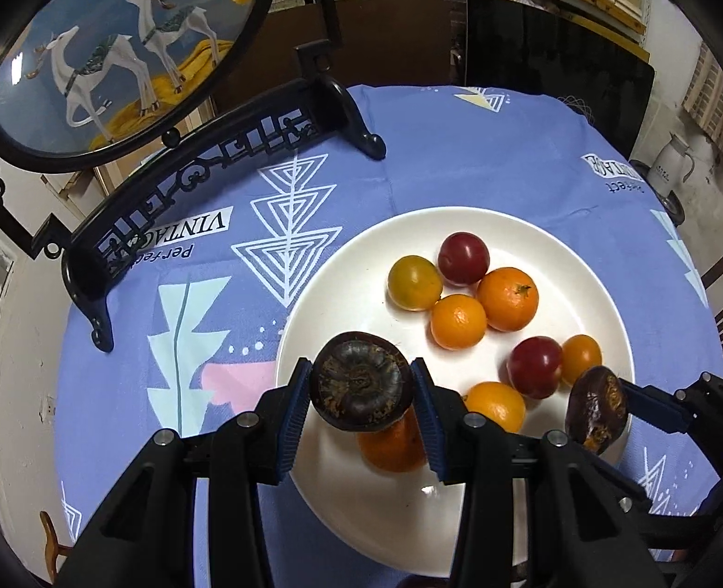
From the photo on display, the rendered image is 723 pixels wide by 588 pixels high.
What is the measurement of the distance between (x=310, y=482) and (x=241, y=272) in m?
0.180

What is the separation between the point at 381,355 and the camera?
10.7 centimetres

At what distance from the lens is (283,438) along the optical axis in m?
0.073

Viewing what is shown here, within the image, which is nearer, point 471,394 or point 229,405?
point 471,394

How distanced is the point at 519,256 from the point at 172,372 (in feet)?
0.997

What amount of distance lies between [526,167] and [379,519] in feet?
1.186

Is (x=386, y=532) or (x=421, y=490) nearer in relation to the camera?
(x=386, y=532)

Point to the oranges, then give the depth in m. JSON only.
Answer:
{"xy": [507, 298], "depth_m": 0.164}

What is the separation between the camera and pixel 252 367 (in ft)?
0.647

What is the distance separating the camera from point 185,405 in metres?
0.186

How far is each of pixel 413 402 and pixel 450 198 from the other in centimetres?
21.2

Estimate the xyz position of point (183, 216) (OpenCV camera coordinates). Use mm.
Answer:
(-214, -93, 287)

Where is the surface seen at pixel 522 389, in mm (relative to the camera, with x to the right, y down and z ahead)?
(99, 58, 149)

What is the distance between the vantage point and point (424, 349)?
0.617ft

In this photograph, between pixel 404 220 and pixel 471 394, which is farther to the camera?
pixel 404 220

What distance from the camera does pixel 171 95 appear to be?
166mm

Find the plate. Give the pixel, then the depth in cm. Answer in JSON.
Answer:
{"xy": [541, 231], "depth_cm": 19.2}

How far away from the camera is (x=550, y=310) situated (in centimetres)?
18.9

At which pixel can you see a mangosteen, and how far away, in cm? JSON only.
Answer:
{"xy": [361, 380], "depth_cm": 10.3}

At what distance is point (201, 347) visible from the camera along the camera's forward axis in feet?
0.678
